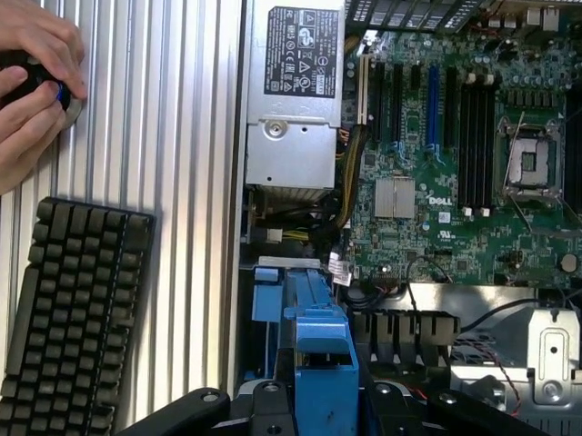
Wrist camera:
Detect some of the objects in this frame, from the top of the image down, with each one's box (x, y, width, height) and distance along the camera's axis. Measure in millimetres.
green motherboard: [343, 33, 239, 254], 397 mm
black keyboard: [0, 198, 154, 238], 372 mm

